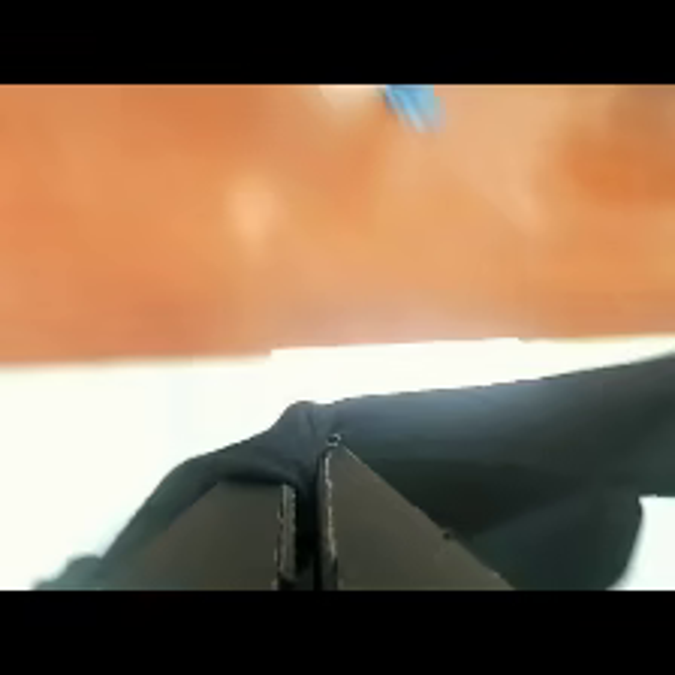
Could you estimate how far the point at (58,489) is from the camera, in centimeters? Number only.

68.2

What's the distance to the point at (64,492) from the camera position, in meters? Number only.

0.681

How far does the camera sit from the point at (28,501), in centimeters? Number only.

66.6

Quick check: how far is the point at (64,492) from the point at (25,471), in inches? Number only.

1.7

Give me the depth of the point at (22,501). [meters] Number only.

0.664

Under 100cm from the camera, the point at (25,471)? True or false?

true

